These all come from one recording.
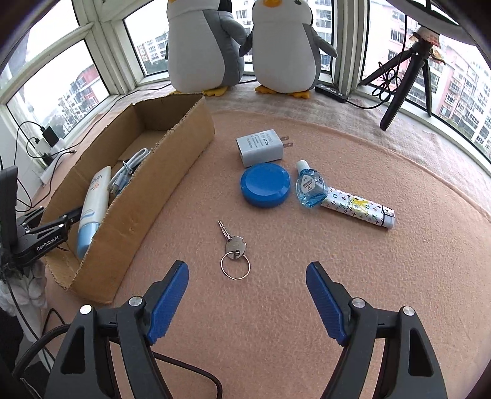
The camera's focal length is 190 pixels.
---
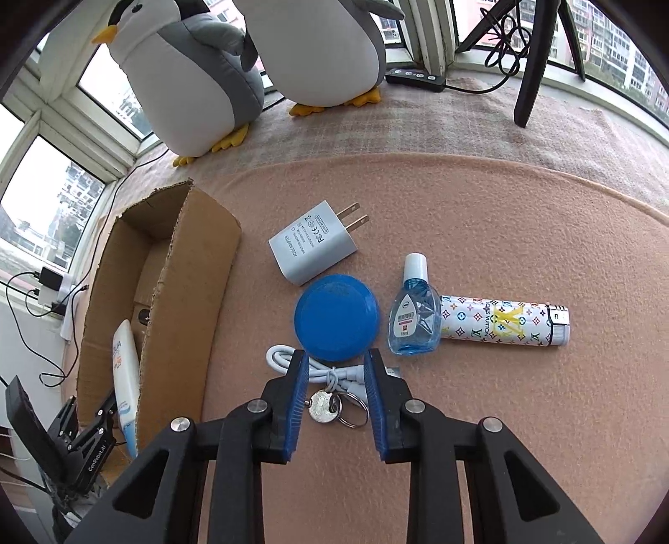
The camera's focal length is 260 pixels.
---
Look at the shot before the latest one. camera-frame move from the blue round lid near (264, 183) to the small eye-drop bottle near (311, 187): 0.040 metres to the right, 0.005 metres down and 0.018 metres back
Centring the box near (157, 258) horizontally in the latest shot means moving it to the right.
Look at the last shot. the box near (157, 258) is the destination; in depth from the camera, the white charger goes farther
